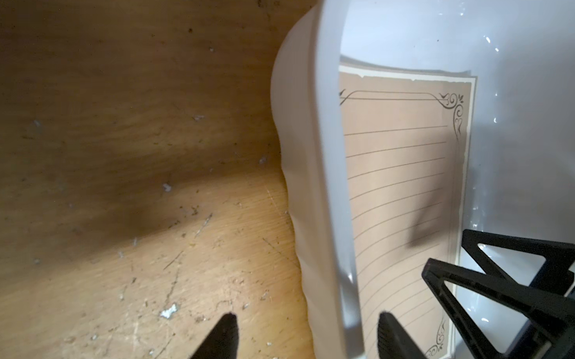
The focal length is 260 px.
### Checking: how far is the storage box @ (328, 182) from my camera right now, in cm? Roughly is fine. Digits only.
8

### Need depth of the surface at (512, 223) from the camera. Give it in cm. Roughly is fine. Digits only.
21

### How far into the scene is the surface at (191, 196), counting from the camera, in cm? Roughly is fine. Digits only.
13

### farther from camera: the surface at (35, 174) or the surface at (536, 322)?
surface at (536, 322)

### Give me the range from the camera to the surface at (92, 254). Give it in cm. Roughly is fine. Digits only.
11

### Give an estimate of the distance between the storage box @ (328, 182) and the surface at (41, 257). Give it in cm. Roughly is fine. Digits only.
11

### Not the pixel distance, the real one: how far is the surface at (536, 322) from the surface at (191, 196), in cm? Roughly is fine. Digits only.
19

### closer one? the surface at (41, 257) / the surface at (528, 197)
surface at (41, 257)

